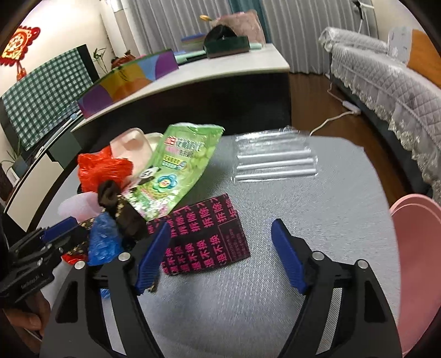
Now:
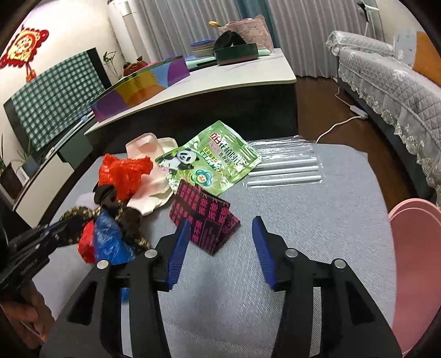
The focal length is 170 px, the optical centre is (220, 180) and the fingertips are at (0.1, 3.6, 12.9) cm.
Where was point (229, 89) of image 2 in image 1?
[218, 78]
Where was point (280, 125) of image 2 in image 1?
[272, 117]
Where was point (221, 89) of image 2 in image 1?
[210, 79]
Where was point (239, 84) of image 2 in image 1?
[229, 73]
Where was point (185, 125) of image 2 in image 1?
[173, 119]
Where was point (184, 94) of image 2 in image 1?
[171, 85]
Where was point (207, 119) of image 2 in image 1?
[196, 113]
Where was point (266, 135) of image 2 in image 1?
[258, 127]
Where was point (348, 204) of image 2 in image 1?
[347, 199]
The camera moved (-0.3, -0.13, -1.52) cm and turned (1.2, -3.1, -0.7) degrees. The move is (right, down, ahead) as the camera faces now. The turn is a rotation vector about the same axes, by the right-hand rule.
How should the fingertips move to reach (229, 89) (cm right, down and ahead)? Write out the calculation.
Match in image 1: (218, 78)
Lens distortion: too large to triangulate
Depth by eye ≈ 21.2 cm
Right of the camera ≈ 1.3 cm
Down from the camera ≈ -12.8 cm
From the fingertips = (right, down, depth) − fingertips = (1.3, -12.8, 21.2) − (0.1, 3.6, 12.9) = (1.2, -16.4, 8.3) cm
Between the fingers? no
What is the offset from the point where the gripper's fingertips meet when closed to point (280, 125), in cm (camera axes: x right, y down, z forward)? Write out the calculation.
Match in image 1: (272, 117)
Lens distortion: small
Corrected for the turn = (272, 117) rotated by (-1.2, 3.1, 0.7) degrees = (283, 121)
Parallax in y = 121 − 125 = -4 px, too small to triangulate
Depth by eye ≈ 23.0 cm
Right of the camera ≈ 8.9 cm
Down from the camera ≈ -8.2 cm
From the fingertips = (right, down, depth) − fingertips = (8.9, -8.2, 23.0) − (0.1, 3.6, 12.9) = (8.8, -11.8, 10.1) cm
Between the fingers? no
